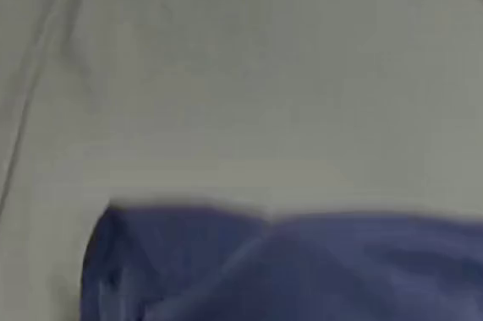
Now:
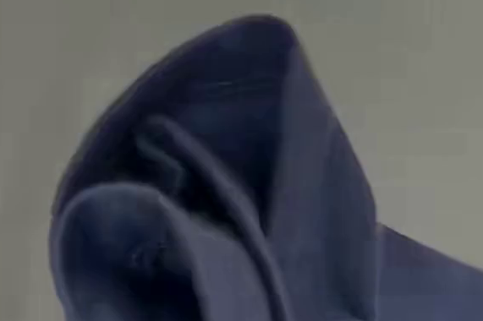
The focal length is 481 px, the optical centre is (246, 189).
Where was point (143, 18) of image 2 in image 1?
[79, 107]
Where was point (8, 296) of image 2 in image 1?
out of view
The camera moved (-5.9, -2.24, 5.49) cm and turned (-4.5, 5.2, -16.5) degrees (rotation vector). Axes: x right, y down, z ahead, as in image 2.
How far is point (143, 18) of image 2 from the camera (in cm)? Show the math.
Same point in image 1: (79, 107)
Lens distortion: too large to triangulate
Depth by eye ≈ 21.9 cm
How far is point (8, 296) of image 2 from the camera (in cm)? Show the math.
Same point in image 1: out of view, so can't triangulate
Depth by eye ≈ 14.2 cm
